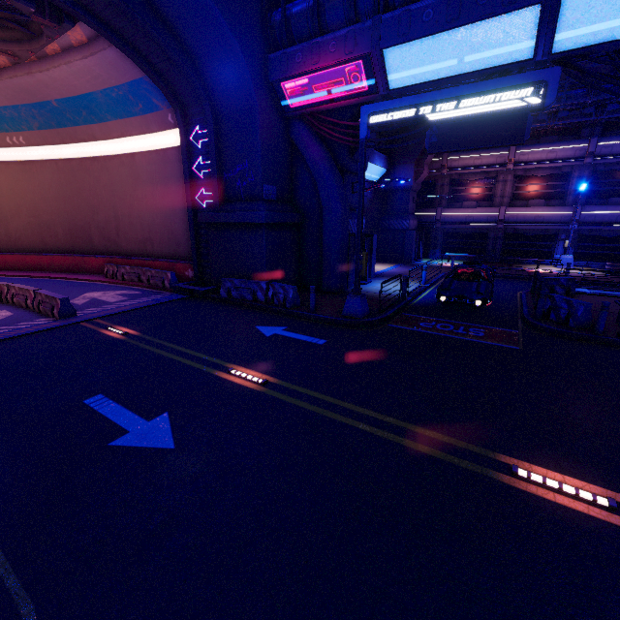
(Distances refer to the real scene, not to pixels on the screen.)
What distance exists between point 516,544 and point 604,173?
30693 millimetres

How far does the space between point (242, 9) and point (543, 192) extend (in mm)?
25749

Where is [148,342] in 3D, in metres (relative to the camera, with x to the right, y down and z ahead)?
(-5.19, 1.04, 9.97)

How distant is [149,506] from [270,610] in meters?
2.16

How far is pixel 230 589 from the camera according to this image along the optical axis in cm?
330

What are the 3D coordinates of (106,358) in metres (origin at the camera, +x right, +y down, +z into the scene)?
(-5.78, 1.39, 8.78)

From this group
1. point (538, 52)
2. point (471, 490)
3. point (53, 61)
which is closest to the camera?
point (471, 490)

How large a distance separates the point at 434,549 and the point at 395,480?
1.05 meters

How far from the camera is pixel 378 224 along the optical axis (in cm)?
2981

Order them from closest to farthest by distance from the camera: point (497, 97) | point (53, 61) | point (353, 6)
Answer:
point (497, 97), point (353, 6), point (53, 61)

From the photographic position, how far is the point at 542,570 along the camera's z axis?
3488mm

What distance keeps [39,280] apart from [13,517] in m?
21.7

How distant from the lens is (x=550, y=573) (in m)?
3.46

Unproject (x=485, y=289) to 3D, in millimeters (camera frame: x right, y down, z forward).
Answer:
(7236, -857, 12758)

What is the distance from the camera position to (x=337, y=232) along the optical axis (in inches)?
600

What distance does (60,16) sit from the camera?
11.7m

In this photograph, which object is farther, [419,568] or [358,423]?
[358,423]

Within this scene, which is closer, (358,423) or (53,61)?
(358,423)

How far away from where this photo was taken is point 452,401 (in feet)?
22.1

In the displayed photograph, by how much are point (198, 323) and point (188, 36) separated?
11.4 m

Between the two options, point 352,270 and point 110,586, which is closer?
point 110,586

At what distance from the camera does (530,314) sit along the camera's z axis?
40.6ft

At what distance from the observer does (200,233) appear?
1705 cm
